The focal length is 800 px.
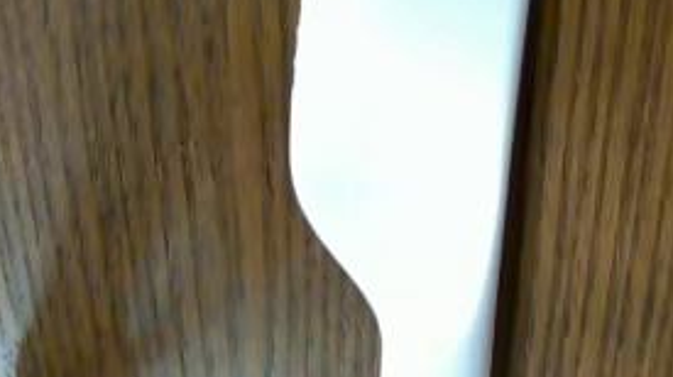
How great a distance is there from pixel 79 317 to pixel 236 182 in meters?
0.026

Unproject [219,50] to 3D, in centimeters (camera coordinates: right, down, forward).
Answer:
(-1.2, -1.4, 8.2)

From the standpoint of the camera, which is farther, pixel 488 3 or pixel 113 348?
pixel 113 348

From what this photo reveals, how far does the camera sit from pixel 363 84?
0.263 ft

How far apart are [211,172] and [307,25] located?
0.020 m

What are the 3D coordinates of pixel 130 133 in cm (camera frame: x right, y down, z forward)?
(-2.2, -0.6, 8.7)

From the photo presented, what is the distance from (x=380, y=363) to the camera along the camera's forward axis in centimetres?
9.4

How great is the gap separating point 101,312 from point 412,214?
0.129ft

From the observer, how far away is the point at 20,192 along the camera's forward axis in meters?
0.092

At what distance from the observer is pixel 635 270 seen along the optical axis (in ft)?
0.285

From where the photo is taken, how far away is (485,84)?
7.8cm

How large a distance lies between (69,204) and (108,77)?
0.62 inches

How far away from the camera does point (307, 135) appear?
0.084 m

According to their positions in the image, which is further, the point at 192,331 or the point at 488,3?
the point at 192,331

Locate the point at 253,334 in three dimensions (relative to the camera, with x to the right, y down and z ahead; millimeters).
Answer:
(-9, 17, 95)

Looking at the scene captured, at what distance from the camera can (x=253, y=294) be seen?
0.093 meters

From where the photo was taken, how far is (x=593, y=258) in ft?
0.285

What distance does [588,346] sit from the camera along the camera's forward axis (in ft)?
0.299

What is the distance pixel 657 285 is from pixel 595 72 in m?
0.026
